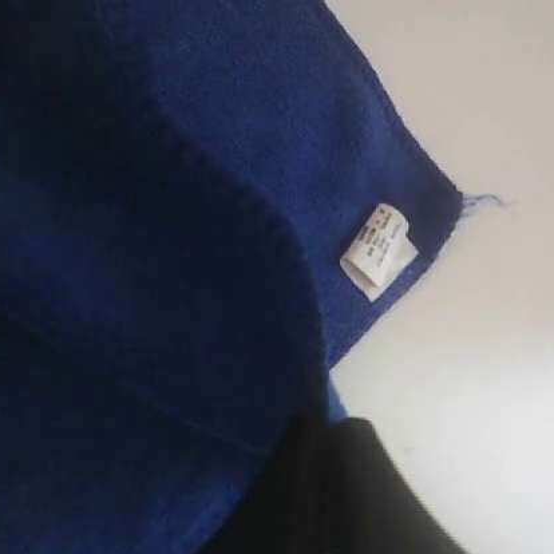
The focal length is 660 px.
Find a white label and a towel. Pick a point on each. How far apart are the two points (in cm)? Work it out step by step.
White label: pixel (379, 246), depth: about 20.0 cm
Towel: pixel (76, 296), depth: about 15.0 cm
Difference across the image: about 7.4 cm
Depth difference = 20.0 - 15.0 = 5.0 cm
Straight-line distance = sqrt(difference across the image^2 + depth difference^2) = sqrt(7.4^2 + 5.0^2) = 8.9 cm
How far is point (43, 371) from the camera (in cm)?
14.5
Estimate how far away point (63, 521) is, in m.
0.140
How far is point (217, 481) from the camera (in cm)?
15.7
